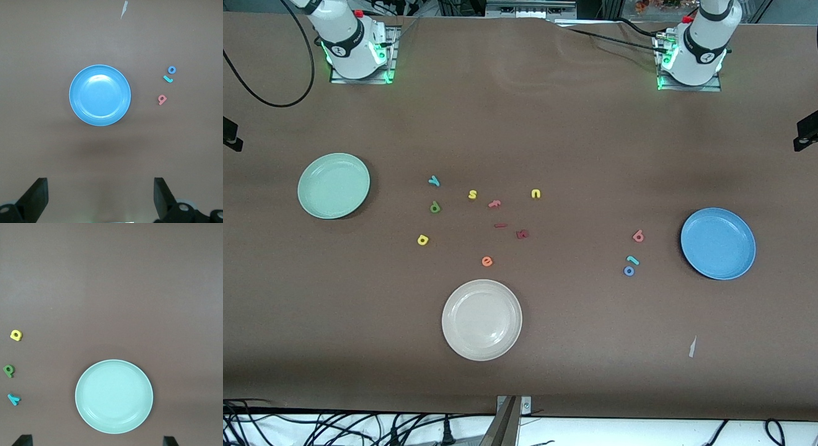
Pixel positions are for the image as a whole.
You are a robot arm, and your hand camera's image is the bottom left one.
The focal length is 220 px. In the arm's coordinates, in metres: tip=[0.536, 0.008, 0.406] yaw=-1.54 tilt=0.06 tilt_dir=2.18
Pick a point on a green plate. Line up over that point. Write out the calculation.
Green plate: at (114, 396)
Going straight down, the gripper lands at: (116, 361)
Gap right in the image ~ -0.006 m
Gap up in the image ~ -0.098 m
Image right, in the arm's axes = (cos(yaw), sin(yaw)) = (cos(-1.54), sin(-1.54)) = (0.031, -1.000)
Image up, in the arm's axes = (-sin(yaw), cos(yaw)) = (1.000, 0.031)
Move = gap right * image right + gap up * image up = -0.006 * (0.031, -1.000) + (-0.098) * (1.000, 0.031) = (-0.098, 0.003) m
Goal = tip + move = (0.536, 0.008) + (-0.098, 0.003) = (0.438, 0.011) m
Length of the move = sqrt((-0.098)**2 + 0.003**2) = 0.098 m
Lined up to begin with (within 0.02 m)? 0.098 >= 0.02, so no
